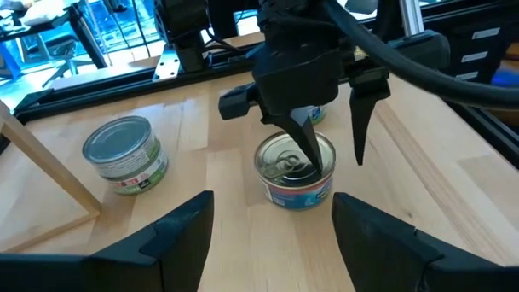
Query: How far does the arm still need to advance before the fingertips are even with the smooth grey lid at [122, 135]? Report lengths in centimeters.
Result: It's 23.2 centimeters.
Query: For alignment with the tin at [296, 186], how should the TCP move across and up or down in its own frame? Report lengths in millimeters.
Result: It's 35 millimeters to the right and 63 millimeters down.
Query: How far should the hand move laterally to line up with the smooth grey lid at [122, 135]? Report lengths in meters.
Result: It's 0.168 meters to the left.
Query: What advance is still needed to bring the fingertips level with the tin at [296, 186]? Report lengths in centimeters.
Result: The tin at [296, 186]: 14.4 centimeters.
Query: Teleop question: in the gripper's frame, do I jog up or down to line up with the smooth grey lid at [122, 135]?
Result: The gripper should go down.
